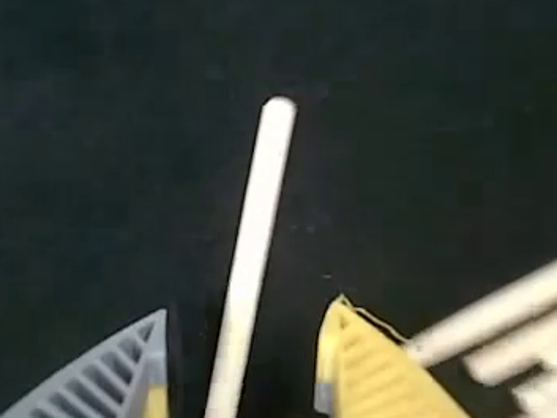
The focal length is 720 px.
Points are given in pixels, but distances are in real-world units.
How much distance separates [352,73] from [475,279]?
4.7cm

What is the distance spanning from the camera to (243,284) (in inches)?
5.49

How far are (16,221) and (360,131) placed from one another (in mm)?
67

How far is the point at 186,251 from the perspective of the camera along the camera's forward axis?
0.136m

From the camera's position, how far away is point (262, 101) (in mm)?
135

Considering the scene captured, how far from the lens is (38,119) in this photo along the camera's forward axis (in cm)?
13.0

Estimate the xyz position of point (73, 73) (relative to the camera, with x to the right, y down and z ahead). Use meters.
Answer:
(-0.038, -0.025, 0.130)

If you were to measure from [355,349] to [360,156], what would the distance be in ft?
0.125

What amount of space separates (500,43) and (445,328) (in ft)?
0.181

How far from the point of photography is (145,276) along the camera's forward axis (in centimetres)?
13.6

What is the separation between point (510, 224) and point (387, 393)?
0.051 m

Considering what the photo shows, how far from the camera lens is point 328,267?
0.140m

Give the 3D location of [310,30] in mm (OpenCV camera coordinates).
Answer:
(6, -33, 135)

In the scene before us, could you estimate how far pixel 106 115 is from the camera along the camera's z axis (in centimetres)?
13.1

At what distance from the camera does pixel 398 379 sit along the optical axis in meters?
0.113

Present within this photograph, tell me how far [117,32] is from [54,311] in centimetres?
5.4

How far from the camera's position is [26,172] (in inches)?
5.15

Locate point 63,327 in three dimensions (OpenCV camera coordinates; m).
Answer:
(-0.041, 0.023, 0.135)
